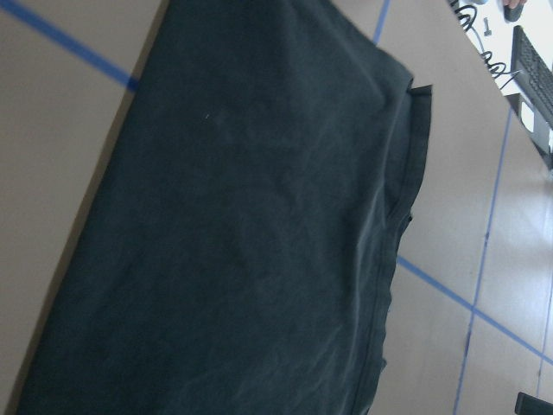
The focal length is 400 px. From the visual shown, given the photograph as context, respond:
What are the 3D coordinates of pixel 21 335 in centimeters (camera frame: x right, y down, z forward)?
(-15.3, 7.5, 23.9)

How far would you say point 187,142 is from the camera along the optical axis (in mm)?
304

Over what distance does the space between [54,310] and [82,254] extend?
1.47 inches

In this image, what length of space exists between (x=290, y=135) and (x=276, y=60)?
0.219ft

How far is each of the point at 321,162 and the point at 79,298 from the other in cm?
24.7

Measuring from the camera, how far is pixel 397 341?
51.0 cm

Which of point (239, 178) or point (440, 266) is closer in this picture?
point (239, 178)

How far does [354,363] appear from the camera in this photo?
43.7 cm

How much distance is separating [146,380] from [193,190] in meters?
0.142

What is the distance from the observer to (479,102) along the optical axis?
2.208 ft

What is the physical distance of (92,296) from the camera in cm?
26.1

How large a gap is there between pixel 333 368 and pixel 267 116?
26.3 centimetres

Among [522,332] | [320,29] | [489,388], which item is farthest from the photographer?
[522,332]

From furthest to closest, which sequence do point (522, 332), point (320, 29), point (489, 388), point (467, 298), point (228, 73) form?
point (522, 332) > point (489, 388) > point (467, 298) > point (320, 29) > point (228, 73)

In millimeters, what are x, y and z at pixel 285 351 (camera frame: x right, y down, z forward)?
(8, 131, 374)

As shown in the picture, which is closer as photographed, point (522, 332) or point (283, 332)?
point (283, 332)

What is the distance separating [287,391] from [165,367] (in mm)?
133

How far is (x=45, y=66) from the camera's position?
0.819 feet

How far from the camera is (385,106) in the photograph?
0.463 meters

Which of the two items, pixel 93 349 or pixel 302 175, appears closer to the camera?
pixel 93 349

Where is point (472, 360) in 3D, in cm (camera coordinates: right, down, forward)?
(31.8, 24.5, 65.3)

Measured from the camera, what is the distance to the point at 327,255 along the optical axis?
1.330 ft

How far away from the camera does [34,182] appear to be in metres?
0.245
